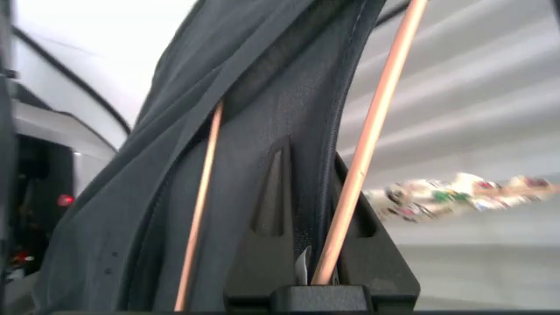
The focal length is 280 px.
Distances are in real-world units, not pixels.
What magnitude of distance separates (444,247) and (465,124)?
1.552 ft

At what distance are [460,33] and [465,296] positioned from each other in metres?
0.998

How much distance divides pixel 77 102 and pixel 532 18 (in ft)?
5.082

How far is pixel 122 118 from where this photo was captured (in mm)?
1003

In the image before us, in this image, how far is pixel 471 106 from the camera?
105.4cm

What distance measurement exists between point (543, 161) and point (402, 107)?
53.9 cm

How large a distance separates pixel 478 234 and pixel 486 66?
62.1cm

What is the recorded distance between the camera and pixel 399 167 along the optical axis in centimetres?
124.1

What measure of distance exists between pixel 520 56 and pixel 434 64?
29.2 cm

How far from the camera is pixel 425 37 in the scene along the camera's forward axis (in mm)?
1205

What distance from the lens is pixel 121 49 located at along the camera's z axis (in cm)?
105.5

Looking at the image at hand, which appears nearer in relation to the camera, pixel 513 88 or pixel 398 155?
pixel 513 88

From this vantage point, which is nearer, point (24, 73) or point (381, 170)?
point (24, 73)

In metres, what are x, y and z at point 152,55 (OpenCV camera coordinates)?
(-0.503, -0.413, 1.126)

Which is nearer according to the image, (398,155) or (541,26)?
(541,26)

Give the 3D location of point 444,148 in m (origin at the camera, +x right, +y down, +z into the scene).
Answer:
(0.663, -0.038, 1.106)

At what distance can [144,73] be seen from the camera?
1092mm

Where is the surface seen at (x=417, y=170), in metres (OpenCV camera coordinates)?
(0.591, 0.051, 1.180)

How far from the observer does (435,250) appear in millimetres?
1081

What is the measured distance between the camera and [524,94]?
0.931 m

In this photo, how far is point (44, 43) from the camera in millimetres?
900
